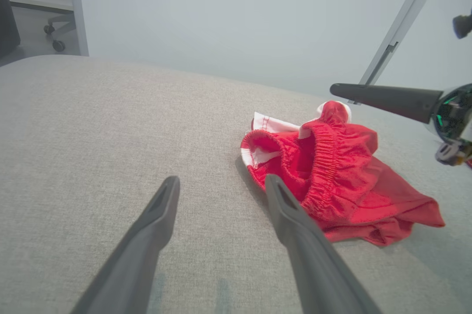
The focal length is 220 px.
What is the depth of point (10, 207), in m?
0.161
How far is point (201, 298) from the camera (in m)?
0.149
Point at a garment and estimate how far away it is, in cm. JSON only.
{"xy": [340, 187], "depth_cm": 17.6}
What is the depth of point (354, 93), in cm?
19.1
